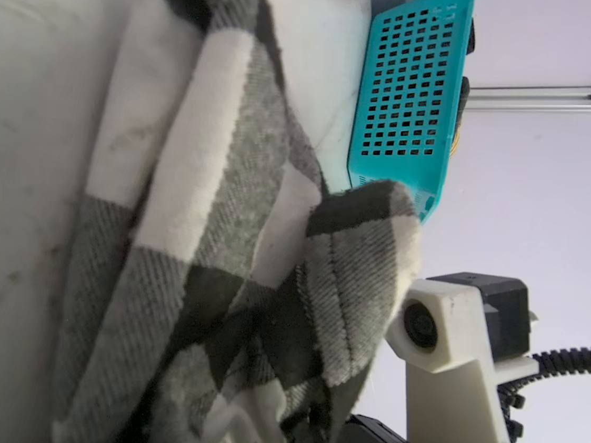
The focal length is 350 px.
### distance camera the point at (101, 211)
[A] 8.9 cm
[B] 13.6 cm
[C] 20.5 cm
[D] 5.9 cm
[D]

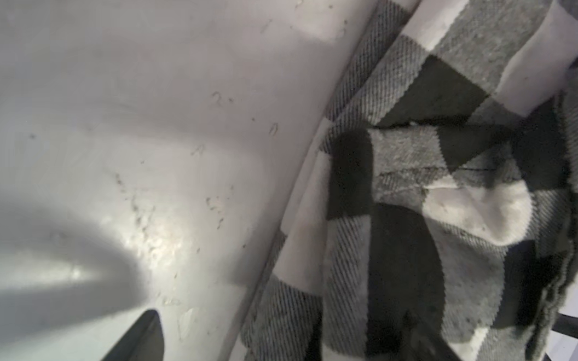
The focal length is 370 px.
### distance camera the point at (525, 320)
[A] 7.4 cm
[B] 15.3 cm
[B]

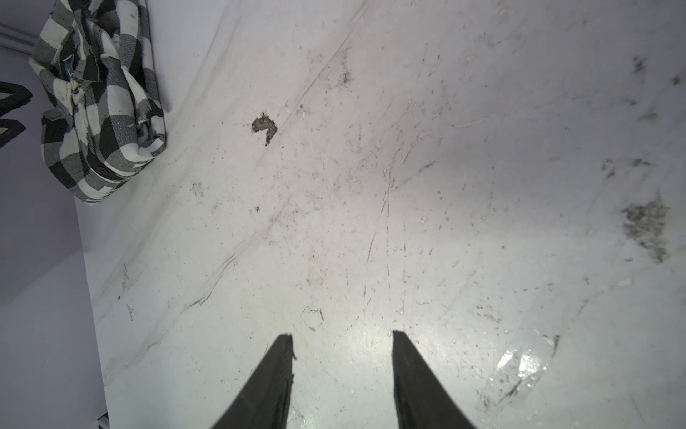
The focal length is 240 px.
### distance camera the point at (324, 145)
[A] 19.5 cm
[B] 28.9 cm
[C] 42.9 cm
[A]

